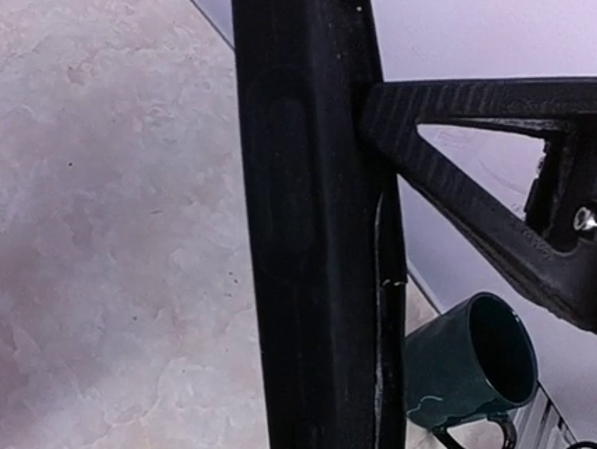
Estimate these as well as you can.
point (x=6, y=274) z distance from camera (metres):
0.23
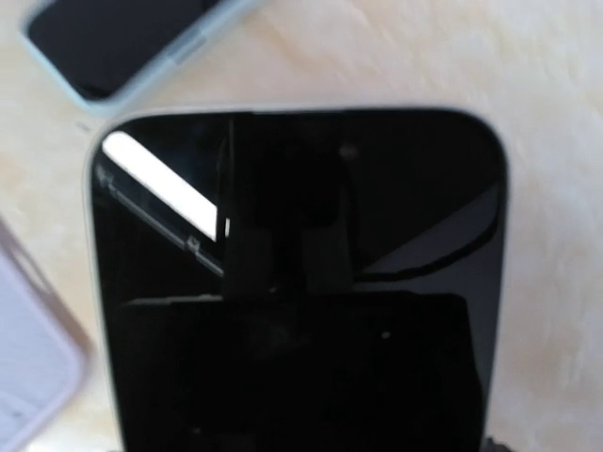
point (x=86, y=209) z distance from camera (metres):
0.20
